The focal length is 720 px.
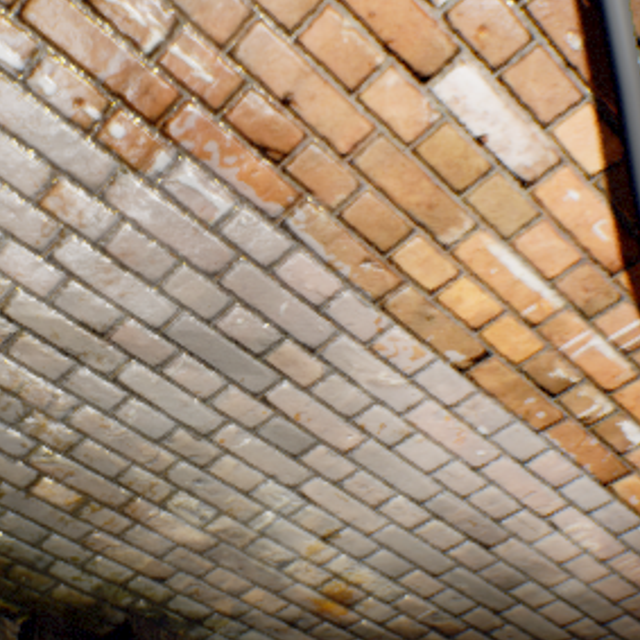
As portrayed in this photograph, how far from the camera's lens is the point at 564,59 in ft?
4.43

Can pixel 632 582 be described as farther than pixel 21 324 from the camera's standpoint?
Yes

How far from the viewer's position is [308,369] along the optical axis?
1.73 metres

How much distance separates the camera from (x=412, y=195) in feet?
4.86

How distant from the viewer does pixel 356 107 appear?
1347 millimetres

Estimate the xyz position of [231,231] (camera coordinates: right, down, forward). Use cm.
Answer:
(-19, -18, 147)

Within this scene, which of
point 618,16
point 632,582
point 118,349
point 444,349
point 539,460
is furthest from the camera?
point 632,582

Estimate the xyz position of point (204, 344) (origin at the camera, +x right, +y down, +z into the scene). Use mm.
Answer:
(-273, 56, 1635)

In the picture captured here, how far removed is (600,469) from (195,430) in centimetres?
108

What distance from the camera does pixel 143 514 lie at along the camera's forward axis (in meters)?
1.96

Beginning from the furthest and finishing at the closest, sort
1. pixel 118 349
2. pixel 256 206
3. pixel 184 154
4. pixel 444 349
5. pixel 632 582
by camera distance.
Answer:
pixel 632 582
pixel 444 349
pixel 118 349
pixel 256 206
pixel 184 154

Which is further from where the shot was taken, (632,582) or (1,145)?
(632,582)

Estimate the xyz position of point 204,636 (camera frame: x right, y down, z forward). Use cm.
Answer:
(-39, 104, 237)

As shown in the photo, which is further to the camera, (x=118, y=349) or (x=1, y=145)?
(x=118, y=349)

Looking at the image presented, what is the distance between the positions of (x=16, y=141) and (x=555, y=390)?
136cm

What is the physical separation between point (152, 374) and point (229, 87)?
704 mm

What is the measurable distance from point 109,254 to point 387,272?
23.2 inches

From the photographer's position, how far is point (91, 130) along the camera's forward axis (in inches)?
50.5

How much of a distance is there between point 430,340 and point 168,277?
62cm

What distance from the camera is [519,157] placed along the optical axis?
147 centimetres

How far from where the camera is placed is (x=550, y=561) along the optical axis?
2.35 metres

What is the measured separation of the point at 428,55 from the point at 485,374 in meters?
0.80

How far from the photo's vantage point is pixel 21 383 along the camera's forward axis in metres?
1.61
